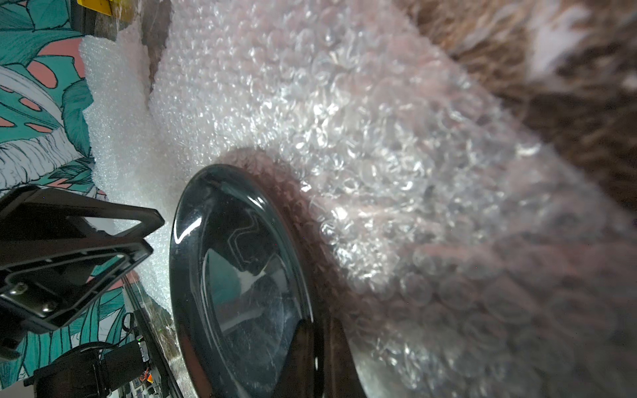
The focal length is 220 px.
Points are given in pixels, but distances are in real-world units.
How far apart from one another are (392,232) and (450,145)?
0.101 ft

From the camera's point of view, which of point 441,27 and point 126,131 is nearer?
point 441,27

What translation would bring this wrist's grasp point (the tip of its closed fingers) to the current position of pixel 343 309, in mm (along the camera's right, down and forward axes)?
(12, -8, 2)

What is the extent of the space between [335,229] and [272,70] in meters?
0.075

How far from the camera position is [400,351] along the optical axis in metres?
0.082

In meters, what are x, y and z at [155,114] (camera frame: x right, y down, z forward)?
(-0.162, -0.085, 0.226)

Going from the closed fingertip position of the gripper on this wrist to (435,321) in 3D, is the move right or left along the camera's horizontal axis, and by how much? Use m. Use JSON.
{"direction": "right", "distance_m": 0.038}

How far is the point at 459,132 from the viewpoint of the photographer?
61 millimetres

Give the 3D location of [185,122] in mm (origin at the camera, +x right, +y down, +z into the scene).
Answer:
(-103, -61, 179)

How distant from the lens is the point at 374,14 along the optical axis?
71 mm

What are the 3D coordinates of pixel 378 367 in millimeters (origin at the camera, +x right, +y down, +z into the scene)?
(25, 61, 89)

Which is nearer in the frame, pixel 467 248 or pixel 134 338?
pixel 467 248

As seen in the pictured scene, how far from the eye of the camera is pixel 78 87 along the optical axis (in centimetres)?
50.8

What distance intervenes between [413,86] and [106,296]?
2.908ft

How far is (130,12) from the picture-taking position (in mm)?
243

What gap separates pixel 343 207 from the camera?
0.295 ft

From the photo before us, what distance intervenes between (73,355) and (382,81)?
1.967 ft

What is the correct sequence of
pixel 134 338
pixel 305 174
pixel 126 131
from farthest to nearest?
pixel 134 338 → pixel 126 131 → pixel 305 174

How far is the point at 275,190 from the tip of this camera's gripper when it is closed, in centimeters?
6.4

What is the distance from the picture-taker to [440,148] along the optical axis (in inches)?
2.54

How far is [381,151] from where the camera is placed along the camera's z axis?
2.99 inches

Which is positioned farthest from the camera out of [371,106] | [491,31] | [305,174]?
[305,174]

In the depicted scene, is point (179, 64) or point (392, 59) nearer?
point (392, 59)

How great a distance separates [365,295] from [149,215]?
195mm

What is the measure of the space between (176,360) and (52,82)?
60.5 centimetres

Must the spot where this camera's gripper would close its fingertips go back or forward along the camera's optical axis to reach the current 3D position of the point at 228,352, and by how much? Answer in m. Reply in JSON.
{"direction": "forward", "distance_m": 0.065}

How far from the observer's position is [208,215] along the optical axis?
0.152 m
